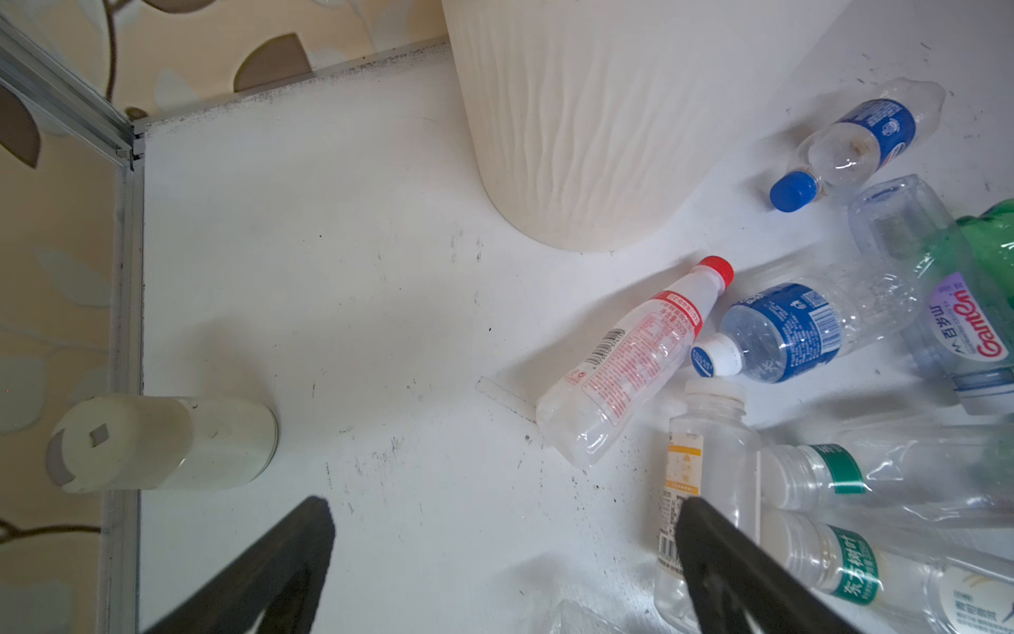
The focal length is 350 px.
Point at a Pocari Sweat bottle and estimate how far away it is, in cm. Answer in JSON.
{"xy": [846, 150], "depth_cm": 30.3}
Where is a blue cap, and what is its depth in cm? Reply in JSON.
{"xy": [794, 192], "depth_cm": 31.2}
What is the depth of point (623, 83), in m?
0.168
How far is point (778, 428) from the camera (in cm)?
28.5
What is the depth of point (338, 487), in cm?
28.1
